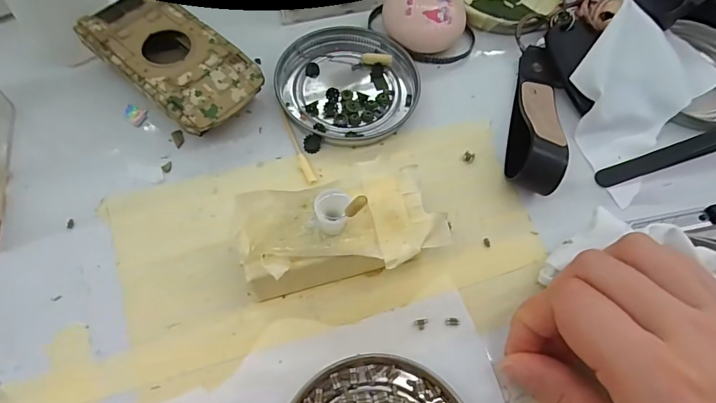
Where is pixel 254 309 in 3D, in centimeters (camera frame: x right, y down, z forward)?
(-4.6, 4.8, 19.7)

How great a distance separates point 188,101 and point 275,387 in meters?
0.140

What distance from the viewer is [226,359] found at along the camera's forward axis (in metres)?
0.187

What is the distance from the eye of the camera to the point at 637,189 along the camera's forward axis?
0.777 ft

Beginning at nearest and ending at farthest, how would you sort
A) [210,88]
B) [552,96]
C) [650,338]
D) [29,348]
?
1. [650,338]
2. [29,348]
3. [210,88]
4. [552,96]

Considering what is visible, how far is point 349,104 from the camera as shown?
0.809ft

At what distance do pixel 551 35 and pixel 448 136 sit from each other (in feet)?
0.299

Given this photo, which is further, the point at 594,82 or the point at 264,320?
the point at 594,82

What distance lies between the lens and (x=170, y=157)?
0.751 ft

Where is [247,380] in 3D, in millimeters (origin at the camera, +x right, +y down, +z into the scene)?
(-45, 73, 182)

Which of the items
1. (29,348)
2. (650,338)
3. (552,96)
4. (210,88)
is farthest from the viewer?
(552,96)

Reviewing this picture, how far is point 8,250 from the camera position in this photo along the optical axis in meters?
0.203

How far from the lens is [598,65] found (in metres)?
0.241

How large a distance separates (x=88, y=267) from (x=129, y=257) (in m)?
0.018

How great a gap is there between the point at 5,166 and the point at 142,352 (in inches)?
4.70

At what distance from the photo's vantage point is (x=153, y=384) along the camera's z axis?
7.18 inches

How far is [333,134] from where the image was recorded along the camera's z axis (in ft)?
0.779

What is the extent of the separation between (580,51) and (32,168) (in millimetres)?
299

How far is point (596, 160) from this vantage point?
0.241m

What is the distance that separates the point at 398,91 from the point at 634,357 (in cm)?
17.3

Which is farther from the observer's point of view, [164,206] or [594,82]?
[594,82]

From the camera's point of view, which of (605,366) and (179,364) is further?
(179,364)

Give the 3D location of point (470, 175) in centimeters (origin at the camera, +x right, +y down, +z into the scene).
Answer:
(6.0, -1.4, 23.5)
